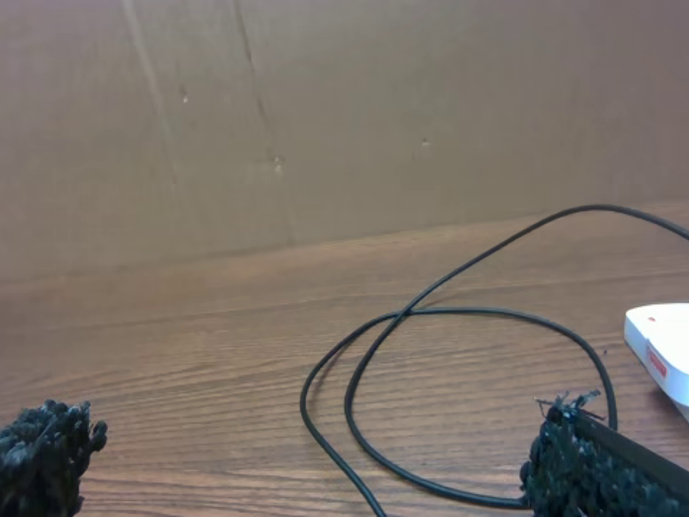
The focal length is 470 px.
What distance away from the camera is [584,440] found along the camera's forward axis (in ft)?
0.271

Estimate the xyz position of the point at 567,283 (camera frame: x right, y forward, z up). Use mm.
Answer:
(210, 453, -24)

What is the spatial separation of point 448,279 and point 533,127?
22.1 cm

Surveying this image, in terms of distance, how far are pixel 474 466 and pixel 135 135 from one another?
0.568 meters

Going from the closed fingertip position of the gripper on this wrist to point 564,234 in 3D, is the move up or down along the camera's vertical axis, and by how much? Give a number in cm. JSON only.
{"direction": "up", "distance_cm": 6.1}

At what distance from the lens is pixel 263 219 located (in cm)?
64.7

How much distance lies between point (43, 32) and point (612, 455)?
0.728m

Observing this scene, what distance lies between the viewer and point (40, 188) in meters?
0.664

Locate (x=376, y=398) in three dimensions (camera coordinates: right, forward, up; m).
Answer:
(0.024, 0.362, -0.108)

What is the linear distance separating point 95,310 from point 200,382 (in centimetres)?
26.3

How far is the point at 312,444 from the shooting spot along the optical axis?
333mm

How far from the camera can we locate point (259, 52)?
1.823ft

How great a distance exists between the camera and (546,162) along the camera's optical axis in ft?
1.890

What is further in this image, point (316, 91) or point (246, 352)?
point (316, 91)

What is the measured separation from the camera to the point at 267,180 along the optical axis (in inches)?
24.50

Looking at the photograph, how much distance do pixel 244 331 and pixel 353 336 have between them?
122 millimetres

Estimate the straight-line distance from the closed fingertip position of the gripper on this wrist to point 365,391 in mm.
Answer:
287

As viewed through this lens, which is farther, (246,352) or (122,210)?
(122,210)

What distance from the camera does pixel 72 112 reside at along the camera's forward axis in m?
0.610

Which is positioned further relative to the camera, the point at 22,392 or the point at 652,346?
the point at 22,392

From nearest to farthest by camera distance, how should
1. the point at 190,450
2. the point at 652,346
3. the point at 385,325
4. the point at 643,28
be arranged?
the point at 652,346 < the point at 190,450 < the point at 385,325 < the point at 643,28

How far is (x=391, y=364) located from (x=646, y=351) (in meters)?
0.181

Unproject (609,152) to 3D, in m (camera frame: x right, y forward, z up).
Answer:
(0.310, 0.564, 0.124)

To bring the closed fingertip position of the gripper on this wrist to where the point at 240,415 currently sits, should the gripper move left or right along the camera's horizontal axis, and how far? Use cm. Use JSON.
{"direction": "left", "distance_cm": 7.8}

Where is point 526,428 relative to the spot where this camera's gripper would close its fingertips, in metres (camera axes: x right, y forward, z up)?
(0.125, 0.220, -0.078)

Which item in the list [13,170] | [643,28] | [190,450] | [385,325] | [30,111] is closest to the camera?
[190,450]

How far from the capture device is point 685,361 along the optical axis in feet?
0.908
